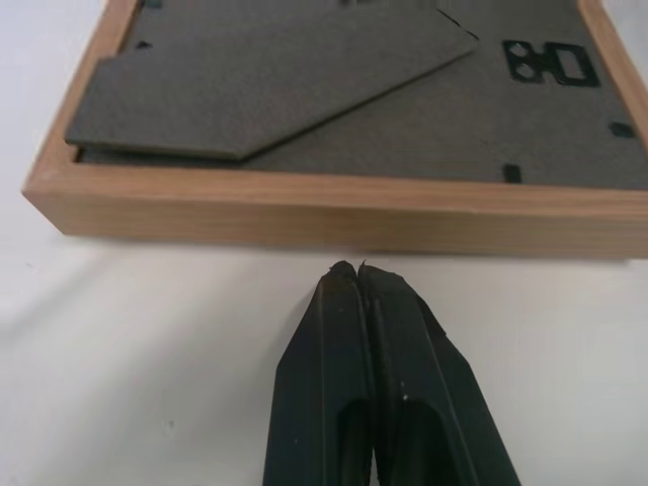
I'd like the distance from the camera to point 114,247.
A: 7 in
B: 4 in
B
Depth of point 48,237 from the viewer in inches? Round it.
4 in
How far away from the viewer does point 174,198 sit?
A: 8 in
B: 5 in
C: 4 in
C
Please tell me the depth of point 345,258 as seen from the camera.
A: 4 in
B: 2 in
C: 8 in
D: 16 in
A
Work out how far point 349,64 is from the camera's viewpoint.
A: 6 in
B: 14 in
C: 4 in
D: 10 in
C
